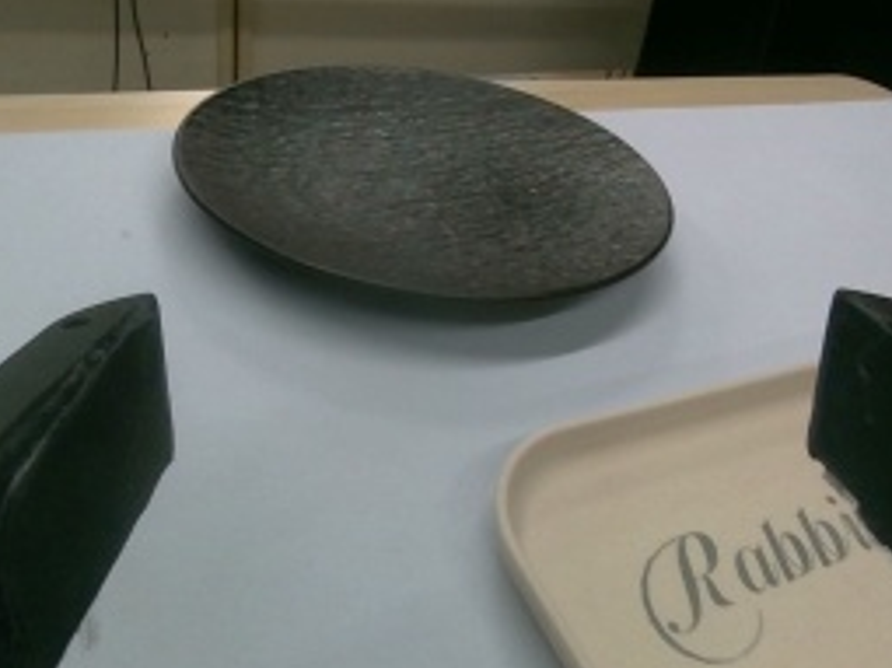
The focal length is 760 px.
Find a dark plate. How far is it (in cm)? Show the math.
Pixel: (414, 180)
Opposite edges: (176, 141), (669, 223)
Span in pixels = √((669 - 176)² + (223 - 141)²) = 500 px
Real span ≈ 20.0 cm
Distance from the camera = focal length · real span / span in pixels = 760 · 20.0 / 500 = 30.4 cm
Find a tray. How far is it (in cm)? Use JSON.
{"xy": [711, 585], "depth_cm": 18.9}
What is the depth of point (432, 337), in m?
0.263
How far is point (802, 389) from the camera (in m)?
0.252
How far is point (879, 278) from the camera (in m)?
0.342
